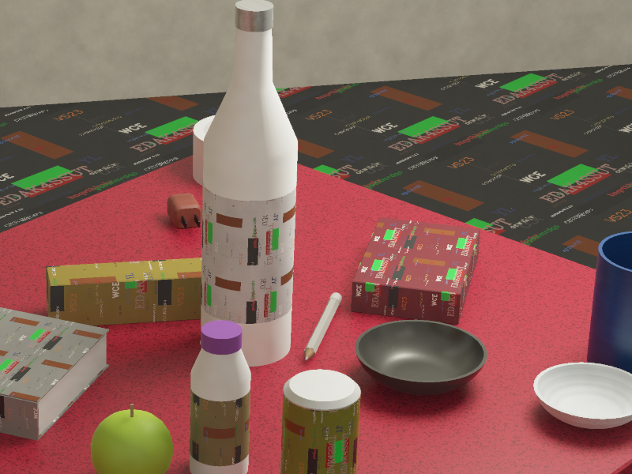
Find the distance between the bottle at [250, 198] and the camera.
~165 centimeters.
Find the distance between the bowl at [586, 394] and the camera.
~168 centimeters.
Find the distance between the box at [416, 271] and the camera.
~182 centimeters.
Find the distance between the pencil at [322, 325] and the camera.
~176 centimeters.
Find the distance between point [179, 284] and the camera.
~176 centimeters.
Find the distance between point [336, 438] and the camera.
~140 centimeters.
